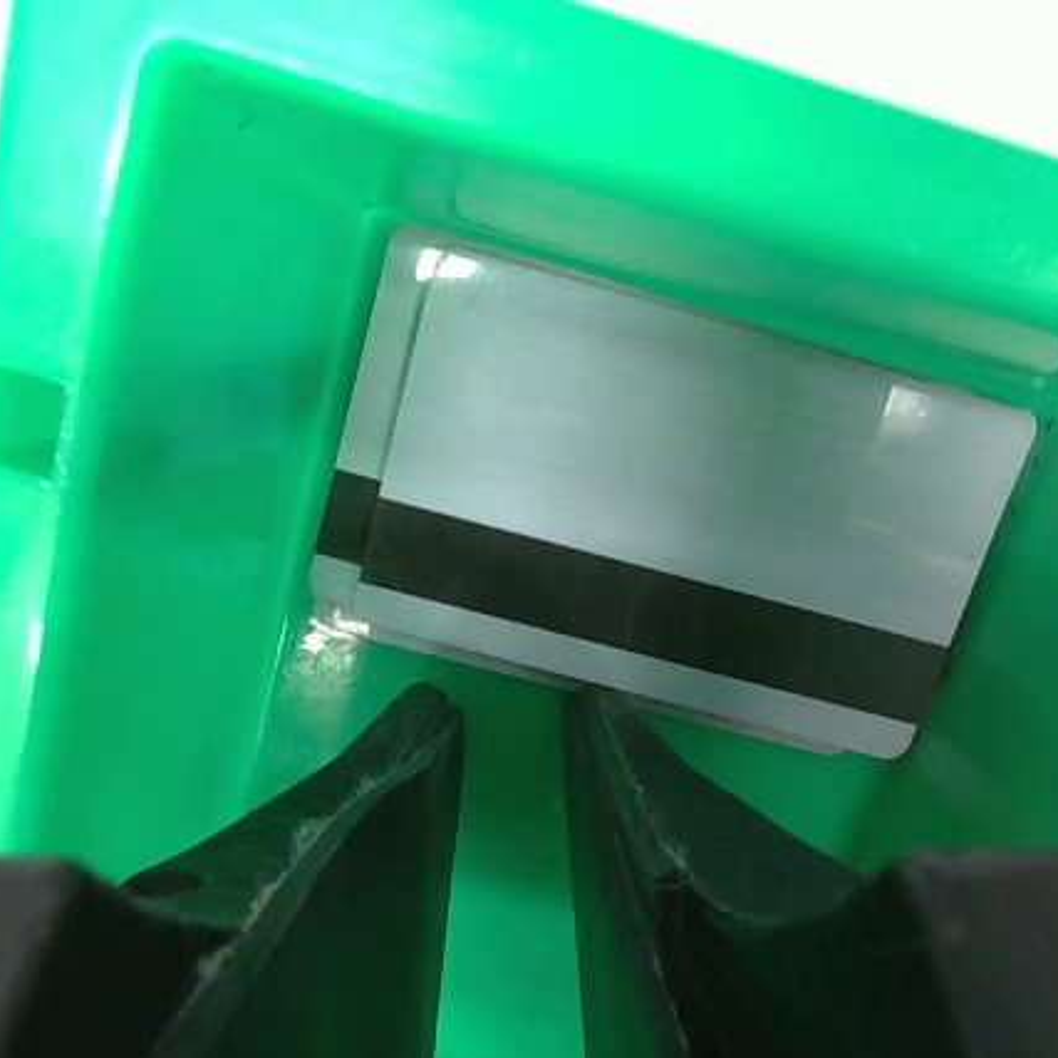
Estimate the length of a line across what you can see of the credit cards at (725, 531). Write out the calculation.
Real size ≈ 9.4 cm
Edges: (347, 415), (968, 606)
Size in the image = √((968 - 347)² + (606 - 415)²) = 650 px
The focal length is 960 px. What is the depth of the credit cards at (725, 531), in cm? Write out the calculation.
Distance from the camera = focal length · real size / size in the image = 960 · 9.4 / 650 = 13.9 cm
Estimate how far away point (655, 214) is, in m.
0.07
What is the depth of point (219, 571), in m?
0.11
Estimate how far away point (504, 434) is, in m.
0.13
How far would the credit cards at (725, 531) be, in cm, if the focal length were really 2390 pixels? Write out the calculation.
Distance from the camera = focal length · real size / size in the image = 2390 · 9.4 / 650 = 34.6 cm
